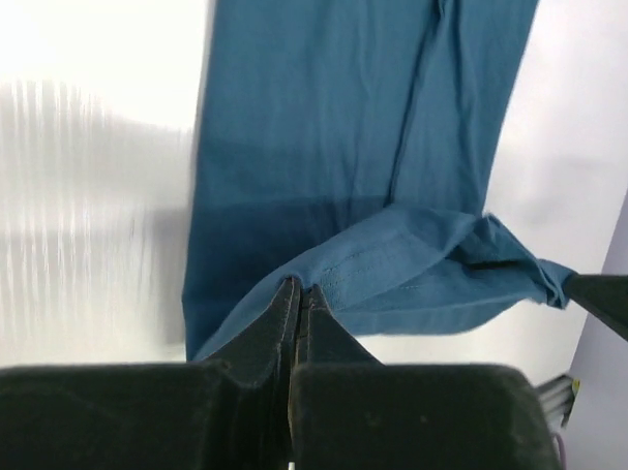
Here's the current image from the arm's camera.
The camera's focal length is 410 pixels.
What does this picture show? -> A black gripper is at the edge of a partly folded blue cloth item lying on a white surface.
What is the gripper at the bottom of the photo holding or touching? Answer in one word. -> Fabric
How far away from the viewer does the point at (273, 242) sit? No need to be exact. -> 24 centimetres.
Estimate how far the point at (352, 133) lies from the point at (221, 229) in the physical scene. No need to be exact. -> 10 centimetres.
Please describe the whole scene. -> A dark blue piece of fabric lies on a white surface, with part of it folded over. A black gripper reaches in from the bottom and meets the fabric, while another dark pointed tip touches the cloth at the right.
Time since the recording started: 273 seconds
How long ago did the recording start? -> 273 seconds
